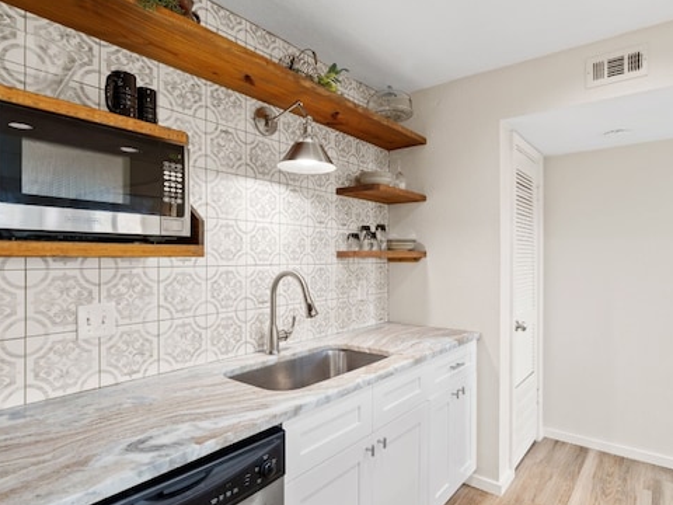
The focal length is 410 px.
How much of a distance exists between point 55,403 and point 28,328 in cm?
25

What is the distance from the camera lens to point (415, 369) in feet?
6.33

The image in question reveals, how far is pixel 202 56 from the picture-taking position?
62.8 inches

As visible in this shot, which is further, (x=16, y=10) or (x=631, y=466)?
(x=631, y=466)

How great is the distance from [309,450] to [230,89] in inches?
61.0

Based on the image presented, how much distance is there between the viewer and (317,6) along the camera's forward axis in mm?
1894

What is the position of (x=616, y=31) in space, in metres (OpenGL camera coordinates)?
(1.40, 1.10, -2.06)

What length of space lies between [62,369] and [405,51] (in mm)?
2179

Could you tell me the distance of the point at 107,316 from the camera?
148cm

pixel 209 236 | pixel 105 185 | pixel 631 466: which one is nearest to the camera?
pixel 105 185

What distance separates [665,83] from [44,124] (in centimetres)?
252

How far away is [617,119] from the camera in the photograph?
2.35m

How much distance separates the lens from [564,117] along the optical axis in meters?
2.35

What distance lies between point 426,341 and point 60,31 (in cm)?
203

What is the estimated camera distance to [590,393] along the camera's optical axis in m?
2.98

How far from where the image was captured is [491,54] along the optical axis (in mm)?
2319

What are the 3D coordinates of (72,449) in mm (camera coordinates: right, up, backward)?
(-645, -483, -1013)

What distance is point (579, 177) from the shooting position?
9.96ft

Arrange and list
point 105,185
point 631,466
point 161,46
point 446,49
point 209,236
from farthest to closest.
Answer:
point 631,466 > point 446,49 > point 209,236 > point 161,46 > point 105,185

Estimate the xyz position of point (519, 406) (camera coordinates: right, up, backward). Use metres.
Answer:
(1.25, -1.05, -2.76)

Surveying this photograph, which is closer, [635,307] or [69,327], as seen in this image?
[69,327]

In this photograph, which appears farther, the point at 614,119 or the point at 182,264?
the point at 614,119

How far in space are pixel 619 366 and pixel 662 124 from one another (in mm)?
1636
